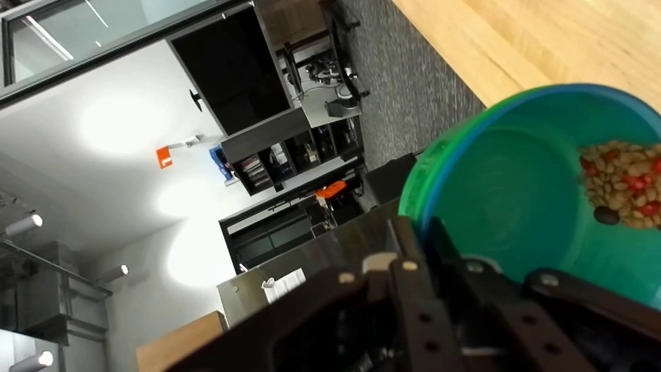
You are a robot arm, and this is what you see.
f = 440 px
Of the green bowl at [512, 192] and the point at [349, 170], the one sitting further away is the point at [349, 170].
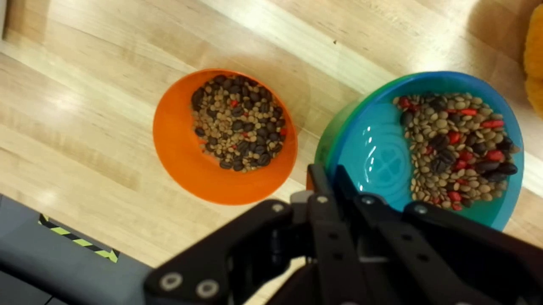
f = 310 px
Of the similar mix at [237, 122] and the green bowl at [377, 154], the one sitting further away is the similar mix.
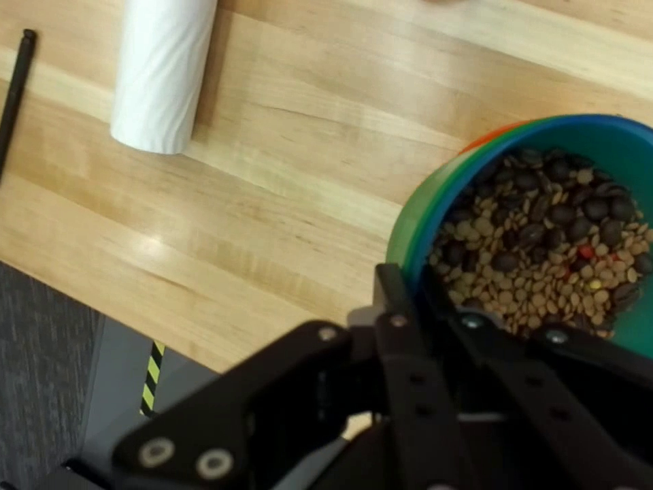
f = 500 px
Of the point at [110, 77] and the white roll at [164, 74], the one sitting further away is the point at [110, 77].
